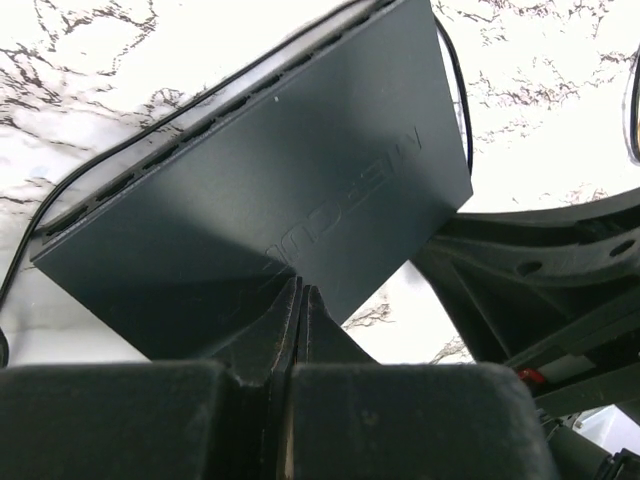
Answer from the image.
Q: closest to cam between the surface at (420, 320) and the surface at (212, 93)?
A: the surface at (212, 93)
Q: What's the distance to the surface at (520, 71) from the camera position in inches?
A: 9.2 inches
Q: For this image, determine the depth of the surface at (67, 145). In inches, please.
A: 4.6 inches
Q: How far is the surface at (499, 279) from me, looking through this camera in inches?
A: 6.5 inches
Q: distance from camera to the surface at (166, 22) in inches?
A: 4.8 inches
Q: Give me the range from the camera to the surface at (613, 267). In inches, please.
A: 4.3 inches
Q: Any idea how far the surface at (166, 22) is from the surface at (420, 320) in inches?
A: 8.2 inches
